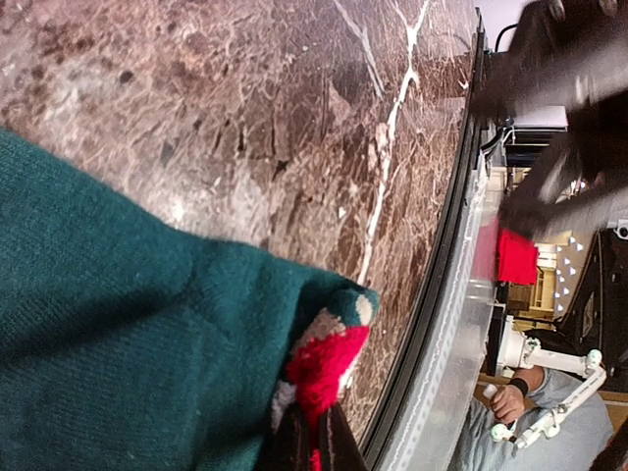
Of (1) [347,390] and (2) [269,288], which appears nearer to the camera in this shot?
(2) [269,288]

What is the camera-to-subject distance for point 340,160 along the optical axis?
0.11 metres

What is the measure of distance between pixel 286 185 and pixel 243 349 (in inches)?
1.74

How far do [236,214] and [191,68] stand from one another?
0.115 ft

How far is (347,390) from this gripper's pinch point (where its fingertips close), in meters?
0.04

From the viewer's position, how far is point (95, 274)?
0.05 meters

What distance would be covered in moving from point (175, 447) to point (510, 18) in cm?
74.5

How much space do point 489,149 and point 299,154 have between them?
410 millimetres

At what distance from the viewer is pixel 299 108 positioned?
0.09 m

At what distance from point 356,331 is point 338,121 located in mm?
68

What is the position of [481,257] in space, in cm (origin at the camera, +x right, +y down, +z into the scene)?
(22.0, 2.6, 38.5)

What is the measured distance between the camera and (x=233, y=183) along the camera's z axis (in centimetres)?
7.6

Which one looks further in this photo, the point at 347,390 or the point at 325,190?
the point at 347,390

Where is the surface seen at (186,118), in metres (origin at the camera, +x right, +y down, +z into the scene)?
(-0.025, -0.025, 0.064)

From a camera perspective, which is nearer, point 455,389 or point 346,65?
point 346,65

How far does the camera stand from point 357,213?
0.12 meters

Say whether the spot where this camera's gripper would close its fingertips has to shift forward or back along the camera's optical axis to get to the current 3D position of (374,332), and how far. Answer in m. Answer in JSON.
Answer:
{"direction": "forward", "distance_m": 0.055}

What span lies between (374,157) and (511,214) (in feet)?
0.20

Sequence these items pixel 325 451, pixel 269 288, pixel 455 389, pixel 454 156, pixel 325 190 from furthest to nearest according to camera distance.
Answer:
pixel 455 389 → pixel 454 156 → pixel 325 190 → pixel 269 288 → pixel 325 451

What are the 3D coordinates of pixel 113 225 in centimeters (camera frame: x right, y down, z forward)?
(-3.3, -0.2, 5.2)

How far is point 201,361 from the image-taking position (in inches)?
2.76

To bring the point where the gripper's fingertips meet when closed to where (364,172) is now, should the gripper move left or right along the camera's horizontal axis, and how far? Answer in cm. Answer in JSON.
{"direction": "right", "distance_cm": 2.0}

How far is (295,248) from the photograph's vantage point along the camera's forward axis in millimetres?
96

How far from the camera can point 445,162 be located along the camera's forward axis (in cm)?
22.8

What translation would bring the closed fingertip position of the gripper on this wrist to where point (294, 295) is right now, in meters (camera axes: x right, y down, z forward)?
(-0.005, -0.036, 0.001)

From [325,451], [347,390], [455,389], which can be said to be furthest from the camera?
[455,389]

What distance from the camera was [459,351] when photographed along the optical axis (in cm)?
32.2
